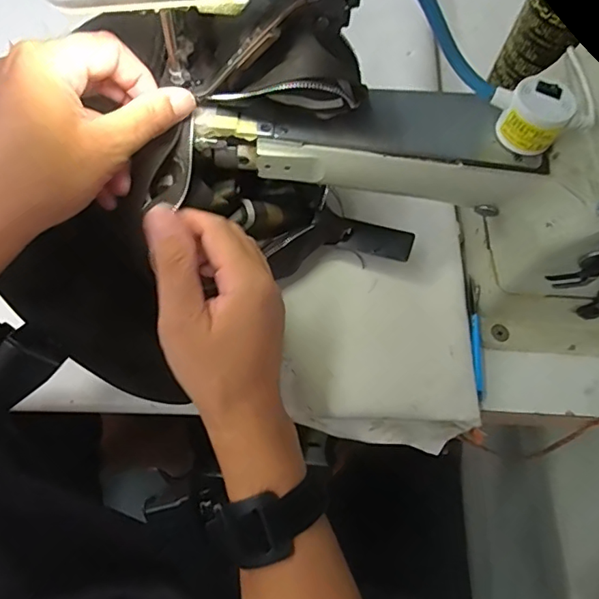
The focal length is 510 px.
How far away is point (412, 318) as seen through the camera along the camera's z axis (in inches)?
16.26

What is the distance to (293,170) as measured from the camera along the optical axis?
1.091 feet

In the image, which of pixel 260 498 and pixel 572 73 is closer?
pixel 260 498

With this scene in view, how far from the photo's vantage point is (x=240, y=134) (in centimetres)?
31.2

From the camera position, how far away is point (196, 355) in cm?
28.1

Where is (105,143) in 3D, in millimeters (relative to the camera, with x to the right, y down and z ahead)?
(-99, -80, 261)

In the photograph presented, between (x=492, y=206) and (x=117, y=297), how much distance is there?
0.872 ft

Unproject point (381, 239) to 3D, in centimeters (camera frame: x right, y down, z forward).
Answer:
(6.4, -4.7, 40.0)

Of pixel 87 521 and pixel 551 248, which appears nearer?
pixel 551 248

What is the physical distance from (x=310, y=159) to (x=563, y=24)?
23.9 centimetres

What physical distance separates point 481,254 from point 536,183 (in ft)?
0.347

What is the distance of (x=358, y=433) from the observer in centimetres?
42.9

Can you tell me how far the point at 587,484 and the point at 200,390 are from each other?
531 mm

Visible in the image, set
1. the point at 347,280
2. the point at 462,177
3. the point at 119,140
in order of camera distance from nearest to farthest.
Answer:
the point at 119,140
the point at 462,177
the point at 347,280

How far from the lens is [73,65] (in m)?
0.254

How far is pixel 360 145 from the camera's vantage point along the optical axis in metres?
0.316

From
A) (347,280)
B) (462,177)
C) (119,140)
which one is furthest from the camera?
(347,280)

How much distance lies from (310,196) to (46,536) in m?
0.364

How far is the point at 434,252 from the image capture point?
438mm

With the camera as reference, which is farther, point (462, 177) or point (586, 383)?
point (586, 383)

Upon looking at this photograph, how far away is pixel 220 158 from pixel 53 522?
0.346 metres

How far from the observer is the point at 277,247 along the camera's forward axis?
0.373 metres

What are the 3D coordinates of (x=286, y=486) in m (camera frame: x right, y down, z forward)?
(-0.007, 0.104, 0.285)
